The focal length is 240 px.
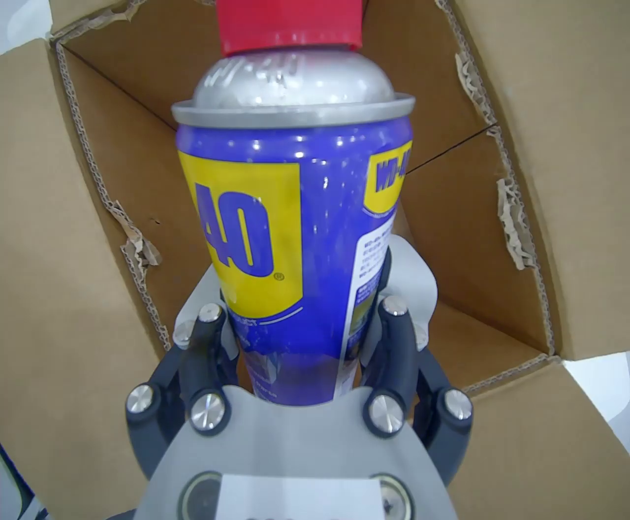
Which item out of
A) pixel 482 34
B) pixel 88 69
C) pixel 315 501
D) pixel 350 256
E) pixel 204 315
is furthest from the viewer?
pixel 88 69

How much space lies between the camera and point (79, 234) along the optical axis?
126 millimetres

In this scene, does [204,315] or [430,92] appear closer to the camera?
[204,315]

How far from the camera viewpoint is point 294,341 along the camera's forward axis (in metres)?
0.08

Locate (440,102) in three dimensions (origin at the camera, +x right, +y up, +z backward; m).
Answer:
(0.094, 0.106, -0.156)

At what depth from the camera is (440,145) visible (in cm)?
17.4

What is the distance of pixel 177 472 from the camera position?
4.8 centimetres

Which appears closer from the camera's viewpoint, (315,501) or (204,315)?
(315,501)

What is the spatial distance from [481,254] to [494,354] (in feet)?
0.24

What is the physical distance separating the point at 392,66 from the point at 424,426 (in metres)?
0.25

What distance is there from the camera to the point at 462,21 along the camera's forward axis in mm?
118

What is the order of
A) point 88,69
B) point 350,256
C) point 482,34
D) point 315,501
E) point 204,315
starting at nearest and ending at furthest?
point 315,501 < point 350,256 < point 204,315 < point 482,34 < point 88,69

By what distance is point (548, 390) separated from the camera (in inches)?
5.06

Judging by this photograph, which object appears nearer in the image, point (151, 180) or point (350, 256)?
point (350, 256)

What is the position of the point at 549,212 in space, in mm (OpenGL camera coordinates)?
(136, 23, -120)

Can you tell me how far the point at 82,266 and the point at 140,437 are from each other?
0.11 m

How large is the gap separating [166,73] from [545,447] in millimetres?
372

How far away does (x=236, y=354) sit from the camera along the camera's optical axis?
95 millimetres

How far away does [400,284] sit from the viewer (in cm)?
9.0

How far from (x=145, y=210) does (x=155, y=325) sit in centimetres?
8.0

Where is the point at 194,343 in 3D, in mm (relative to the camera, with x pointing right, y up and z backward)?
(-37, -30, -78)

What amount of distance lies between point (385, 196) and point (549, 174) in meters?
0.13

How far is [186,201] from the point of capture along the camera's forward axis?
0.750 ft
